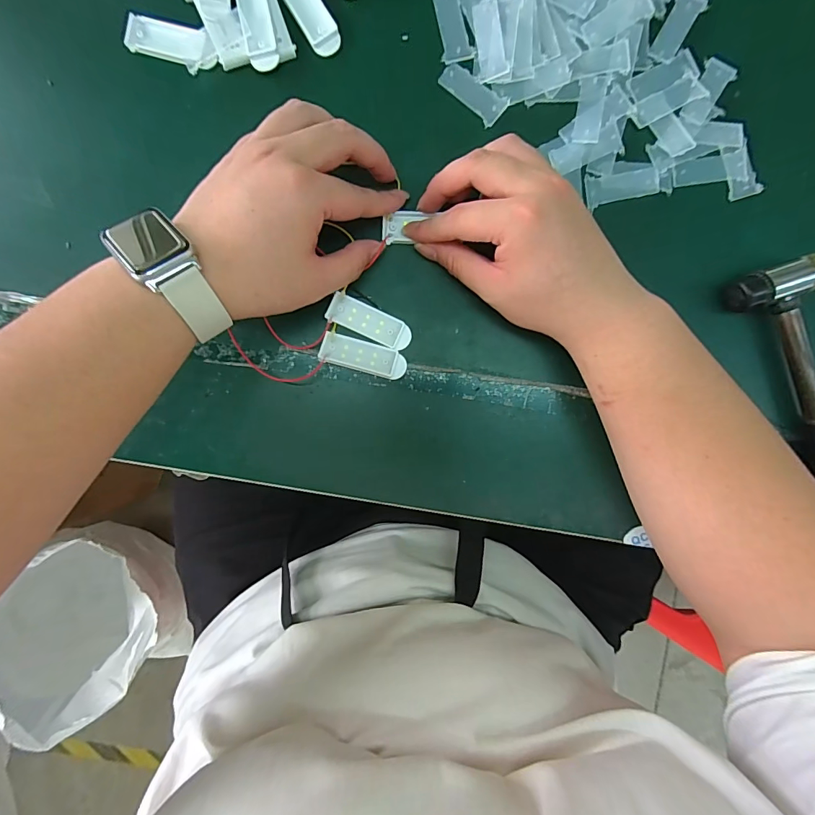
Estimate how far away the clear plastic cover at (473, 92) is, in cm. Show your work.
Edges: (445, 67), (499, 117)
Physical span ≈ 5.0 cm
Span in pixels = √((499 - 445)² + (117 - 67)²) = 74 px
Focal length ≈ 420 px
Depth = focal length · physical span / span in pixels = 420 · 5.0 / 74 = 28.4 cm
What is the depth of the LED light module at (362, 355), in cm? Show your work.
Edges: (321, 344), (406, 370)
Physical span ≈ 6.1 cm
Span in pixels = √((406 - 321)² + (370 - 344)²) = 89 px
Depth = focal length · physical span / span in pixels = 420 · 6.1 / 89 = 28.8 cm
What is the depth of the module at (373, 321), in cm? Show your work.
Edges: (329, 304), (410, 343)
Physical span ≈ 6.1 cm
Span in pixels = √((410 - 329)² + (343 - 304)²) = 90 px
Depth = focal length · physical span / span in pixels = 420 · 6.1 / 90 = 28.5 cm
